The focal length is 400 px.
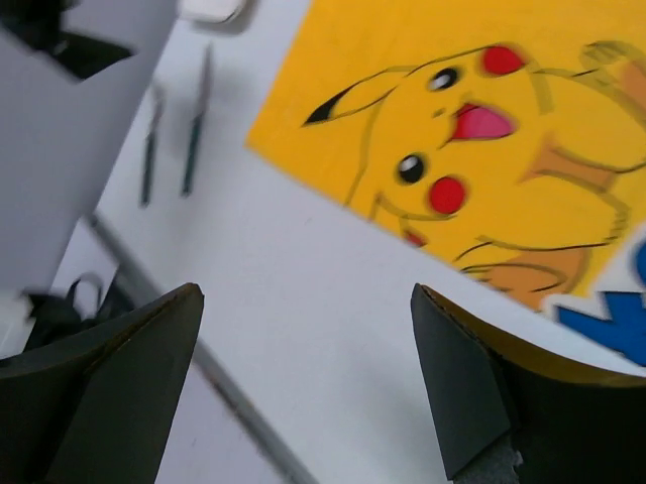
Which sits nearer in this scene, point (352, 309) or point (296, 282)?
point (352, 309)

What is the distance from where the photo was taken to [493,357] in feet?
0.266

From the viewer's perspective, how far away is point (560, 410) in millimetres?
58

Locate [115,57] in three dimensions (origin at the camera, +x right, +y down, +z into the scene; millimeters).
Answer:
(-227, -208, 427)

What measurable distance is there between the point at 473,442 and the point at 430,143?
1.009 ft

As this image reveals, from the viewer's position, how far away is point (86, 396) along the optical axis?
0.249 ft

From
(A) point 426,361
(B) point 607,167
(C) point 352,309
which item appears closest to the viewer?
(A) point 426,361

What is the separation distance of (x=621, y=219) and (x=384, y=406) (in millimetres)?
233

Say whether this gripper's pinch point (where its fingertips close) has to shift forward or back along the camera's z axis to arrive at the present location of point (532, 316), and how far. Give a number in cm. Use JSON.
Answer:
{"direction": "forward", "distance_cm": 14.1}

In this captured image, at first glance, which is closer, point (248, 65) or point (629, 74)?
point (629, 74)

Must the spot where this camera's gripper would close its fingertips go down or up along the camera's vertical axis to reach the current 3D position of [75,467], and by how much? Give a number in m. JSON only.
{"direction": "down", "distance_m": 0.026}

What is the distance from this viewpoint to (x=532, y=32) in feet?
1.047

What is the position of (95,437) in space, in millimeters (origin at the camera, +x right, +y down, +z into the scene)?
(-46, 38, 79)

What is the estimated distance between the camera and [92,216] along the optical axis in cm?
75.6

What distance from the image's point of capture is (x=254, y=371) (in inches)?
17.30

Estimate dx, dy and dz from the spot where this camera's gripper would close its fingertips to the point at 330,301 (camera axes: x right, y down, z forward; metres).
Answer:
(0.013, 0.037, 0.246)

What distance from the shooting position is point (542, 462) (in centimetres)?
6.6

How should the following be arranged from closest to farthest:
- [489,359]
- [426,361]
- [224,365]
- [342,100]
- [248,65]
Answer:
[489,359] → [426,361] → [342,100] → [224,365] → [248,65]

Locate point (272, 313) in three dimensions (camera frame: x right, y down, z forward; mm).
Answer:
(-57, 72, 437)

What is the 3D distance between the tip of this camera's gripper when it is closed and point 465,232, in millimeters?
219

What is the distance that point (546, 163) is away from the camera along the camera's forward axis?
29.9 centimetres

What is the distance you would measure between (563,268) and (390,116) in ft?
0.678

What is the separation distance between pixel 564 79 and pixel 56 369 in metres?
0.361

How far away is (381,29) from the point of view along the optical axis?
407 mm

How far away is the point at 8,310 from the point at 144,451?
44.9 centimetres

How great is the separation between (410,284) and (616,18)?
9.88 inches

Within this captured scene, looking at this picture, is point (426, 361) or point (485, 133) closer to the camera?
point (426, 361)
